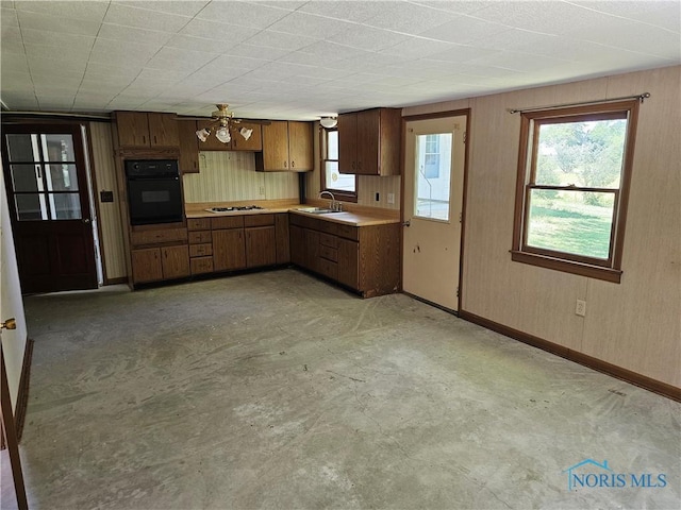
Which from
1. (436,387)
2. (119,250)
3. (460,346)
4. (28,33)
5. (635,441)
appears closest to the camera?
(28,33)

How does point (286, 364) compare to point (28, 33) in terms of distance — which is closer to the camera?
point (28, 33)

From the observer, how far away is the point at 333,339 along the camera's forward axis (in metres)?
4.02

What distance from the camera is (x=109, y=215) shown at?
5773mm

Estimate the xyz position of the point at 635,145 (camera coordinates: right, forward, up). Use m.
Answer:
(1.98, 2.98, 0.74)

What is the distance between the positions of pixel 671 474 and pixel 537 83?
8.82 feet

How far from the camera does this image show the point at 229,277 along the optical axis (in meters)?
6.20

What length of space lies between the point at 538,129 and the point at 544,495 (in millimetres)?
2758

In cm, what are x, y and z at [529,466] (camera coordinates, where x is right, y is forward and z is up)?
(99, 232, -111)

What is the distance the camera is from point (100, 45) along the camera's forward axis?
2271 mm

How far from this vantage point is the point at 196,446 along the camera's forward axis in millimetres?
2523

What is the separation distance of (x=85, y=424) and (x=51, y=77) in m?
2.36

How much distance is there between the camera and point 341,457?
2418 millimetres

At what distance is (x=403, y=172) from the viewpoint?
5.12m

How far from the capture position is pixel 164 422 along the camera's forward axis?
276 cm

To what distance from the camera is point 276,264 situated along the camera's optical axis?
6609 mm

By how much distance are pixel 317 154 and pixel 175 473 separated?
17.1 feet

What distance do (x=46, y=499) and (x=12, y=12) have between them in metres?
2.17

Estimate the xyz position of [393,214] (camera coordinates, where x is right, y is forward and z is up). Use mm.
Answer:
(635, 5363, 494)

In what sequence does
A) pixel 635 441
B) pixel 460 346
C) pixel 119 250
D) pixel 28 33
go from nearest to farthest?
pixel 28 33 < pixel 635 441 < pixel 460 346 < pixel 119 250

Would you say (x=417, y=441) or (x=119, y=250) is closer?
(x=417, y=441)

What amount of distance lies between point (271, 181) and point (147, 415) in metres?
4.71

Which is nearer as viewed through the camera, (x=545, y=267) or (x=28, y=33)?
(x=28, y=33)
